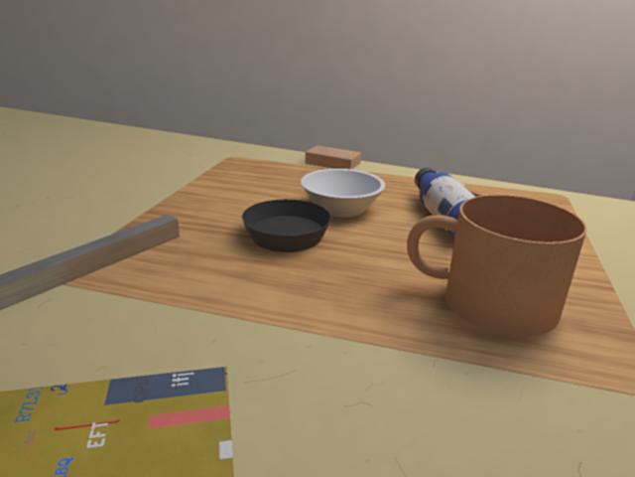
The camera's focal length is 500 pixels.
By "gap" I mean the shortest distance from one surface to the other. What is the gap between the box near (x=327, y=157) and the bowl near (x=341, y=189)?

Roughly 93 mm

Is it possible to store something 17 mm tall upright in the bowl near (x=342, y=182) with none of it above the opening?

Yes

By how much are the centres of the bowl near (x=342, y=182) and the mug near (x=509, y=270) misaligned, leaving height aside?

Roughly 231 mm

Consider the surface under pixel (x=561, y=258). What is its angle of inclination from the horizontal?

Roughly 90°

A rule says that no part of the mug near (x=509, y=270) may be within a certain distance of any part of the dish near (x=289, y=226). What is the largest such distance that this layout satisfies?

Roughly 96 mm

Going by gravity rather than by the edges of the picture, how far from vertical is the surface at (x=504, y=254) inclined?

Roughly 0°

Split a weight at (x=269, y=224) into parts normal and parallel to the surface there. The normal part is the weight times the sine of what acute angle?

Roughly 89°

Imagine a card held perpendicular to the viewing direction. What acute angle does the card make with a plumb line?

Roughly 26°

